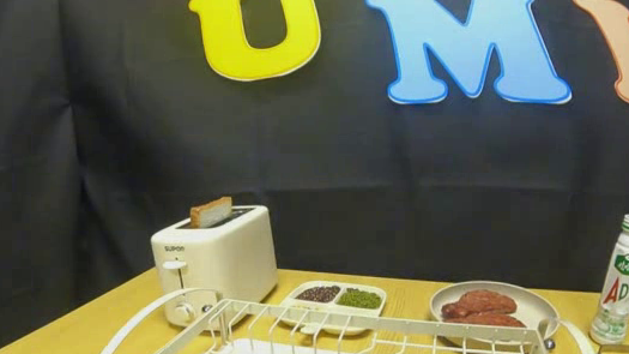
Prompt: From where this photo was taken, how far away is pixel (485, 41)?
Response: 695 millimeters

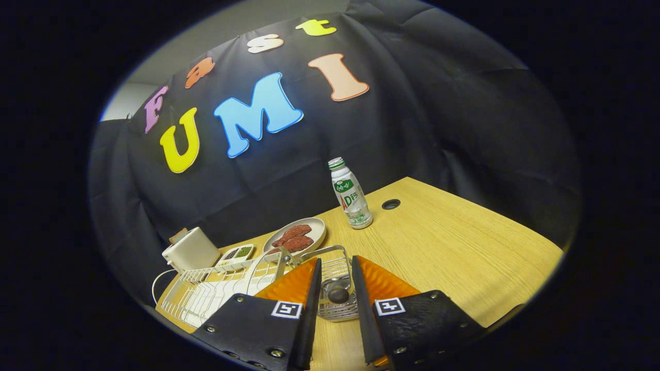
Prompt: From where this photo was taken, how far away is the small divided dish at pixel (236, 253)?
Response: 486 millimeters

